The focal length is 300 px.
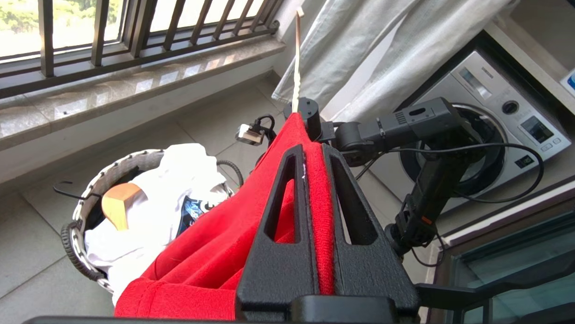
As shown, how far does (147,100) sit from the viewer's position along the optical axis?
1.03m

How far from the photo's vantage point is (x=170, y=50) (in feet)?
3.44

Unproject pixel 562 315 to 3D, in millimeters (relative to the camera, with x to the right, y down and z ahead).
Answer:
(267, 149, 291)

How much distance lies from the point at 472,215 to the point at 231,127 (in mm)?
1403

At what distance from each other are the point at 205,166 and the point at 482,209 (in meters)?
1.53

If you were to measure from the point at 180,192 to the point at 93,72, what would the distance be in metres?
0.44

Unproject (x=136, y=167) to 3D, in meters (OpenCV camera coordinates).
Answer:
(-0.396, 0.015, 0.786)

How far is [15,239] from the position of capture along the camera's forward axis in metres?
0.80

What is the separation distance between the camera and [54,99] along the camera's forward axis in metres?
0.79

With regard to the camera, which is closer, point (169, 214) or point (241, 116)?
point (169, 214)

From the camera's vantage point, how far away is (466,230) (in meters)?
1.64

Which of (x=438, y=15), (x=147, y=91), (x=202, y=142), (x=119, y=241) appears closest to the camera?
(x=119, y=241)

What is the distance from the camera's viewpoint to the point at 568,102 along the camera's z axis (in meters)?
1.31

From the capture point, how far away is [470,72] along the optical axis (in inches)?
52.36

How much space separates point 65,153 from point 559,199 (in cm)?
193.4

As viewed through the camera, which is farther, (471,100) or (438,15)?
(471,100)

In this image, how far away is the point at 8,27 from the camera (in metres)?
0.65

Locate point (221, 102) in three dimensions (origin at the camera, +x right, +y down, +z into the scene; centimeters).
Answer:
(-33.2, -29.9, 150.8)

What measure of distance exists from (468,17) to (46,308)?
1282mm

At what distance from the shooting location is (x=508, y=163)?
4.651ft

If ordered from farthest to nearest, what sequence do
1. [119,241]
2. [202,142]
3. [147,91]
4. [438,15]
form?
[202,142] → [147,91] → [438,15] → [119,241]

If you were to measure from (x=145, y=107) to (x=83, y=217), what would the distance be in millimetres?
523

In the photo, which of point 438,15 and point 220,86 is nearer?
point 438,15
